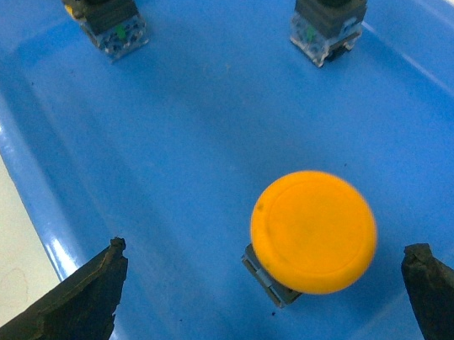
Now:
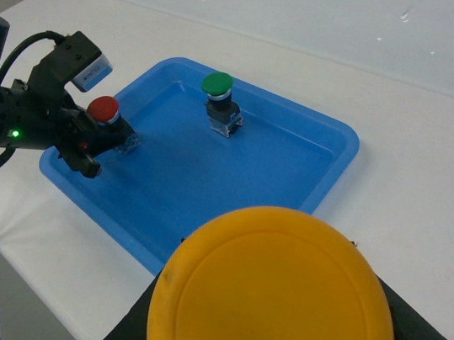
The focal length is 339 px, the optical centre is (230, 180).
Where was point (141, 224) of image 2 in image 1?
[110, 205]
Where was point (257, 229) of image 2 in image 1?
moved
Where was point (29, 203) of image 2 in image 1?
out of view
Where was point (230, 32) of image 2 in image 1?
out of view
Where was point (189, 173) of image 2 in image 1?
[229, 123]
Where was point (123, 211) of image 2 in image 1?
[83, 167]
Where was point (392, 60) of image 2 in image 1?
out of view
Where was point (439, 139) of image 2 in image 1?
out of view
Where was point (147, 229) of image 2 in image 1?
[121, 220]
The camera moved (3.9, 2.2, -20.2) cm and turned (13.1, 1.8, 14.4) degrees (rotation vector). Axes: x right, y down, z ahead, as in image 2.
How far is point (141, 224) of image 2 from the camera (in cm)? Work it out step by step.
Match in image 1: (110, 205)
Lens distortion: small
Without the rotation = (110, 205) rotated by (-13.1, -1.8, -14.4) degrees = (112, 319)
Disparity in y = 319 - 224 = 95 px
Pixels from centre = 319 - 180 = 139 px
Depth = (focal length * move down - pixels from centre * move ahead) / disparity = (339 * 2.2 - 139 * (-20.2)) / 95 = (745.8 - (-2807.8)) / 95 = 3553.6 / 95 = 37.4 cm
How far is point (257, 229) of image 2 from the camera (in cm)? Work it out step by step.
Match in image 1: it moved, so can't triangulate
Depth ~ 6.5 cm
